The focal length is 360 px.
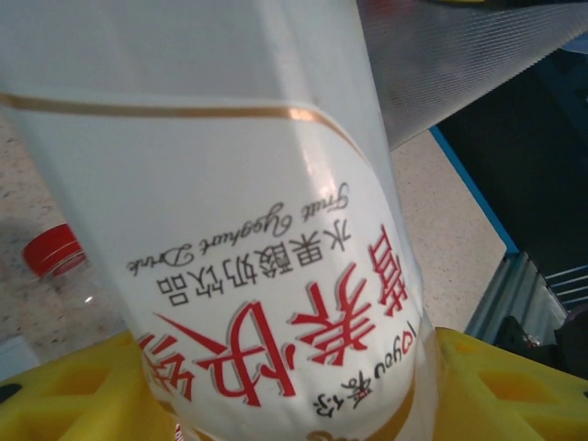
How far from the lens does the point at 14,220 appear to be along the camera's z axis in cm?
20.7

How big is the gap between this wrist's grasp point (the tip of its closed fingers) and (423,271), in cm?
37.7

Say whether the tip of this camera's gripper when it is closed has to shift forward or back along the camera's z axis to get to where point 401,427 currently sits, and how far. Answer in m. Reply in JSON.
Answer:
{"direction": "back", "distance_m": 0.027}

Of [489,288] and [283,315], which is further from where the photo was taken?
[489,288]

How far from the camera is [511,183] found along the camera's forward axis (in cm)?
64.9

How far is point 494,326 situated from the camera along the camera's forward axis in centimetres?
48.7

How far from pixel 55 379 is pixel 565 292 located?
2.635ft

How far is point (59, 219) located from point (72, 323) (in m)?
0.07

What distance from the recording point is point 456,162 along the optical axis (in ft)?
2.20

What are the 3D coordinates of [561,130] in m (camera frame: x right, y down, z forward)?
(0.438, -0.147, 0.578)

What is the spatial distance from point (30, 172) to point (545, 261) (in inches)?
30.39

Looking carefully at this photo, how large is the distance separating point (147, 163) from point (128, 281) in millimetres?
17

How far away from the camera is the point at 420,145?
59.1 centimetres

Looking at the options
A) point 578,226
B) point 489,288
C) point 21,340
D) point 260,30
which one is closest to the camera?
point 260,30

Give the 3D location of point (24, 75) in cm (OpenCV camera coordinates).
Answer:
(-3.3, -1.7, 4.3)

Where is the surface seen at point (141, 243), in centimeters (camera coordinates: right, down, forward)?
(-2.0, 0.3, 4.7)

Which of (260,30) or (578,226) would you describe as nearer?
(260,30)

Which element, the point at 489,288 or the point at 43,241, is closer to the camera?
the point at 43,241

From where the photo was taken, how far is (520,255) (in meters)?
0.66

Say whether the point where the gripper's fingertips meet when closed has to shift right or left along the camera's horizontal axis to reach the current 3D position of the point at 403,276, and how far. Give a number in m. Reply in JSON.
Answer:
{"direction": "right", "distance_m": 0.017}

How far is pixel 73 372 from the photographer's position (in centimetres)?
6.7

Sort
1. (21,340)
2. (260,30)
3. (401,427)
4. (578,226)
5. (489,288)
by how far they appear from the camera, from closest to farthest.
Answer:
(260,30) → (401,427) → (21,340) → (489,288) → (578,226)

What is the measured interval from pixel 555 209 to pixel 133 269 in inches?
29.33

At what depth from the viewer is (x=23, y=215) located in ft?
0.69

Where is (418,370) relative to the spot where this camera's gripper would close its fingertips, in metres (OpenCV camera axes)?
(0.023, -0.005, -0.025)

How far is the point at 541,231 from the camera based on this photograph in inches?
25.34

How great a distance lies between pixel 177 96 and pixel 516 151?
0.72m
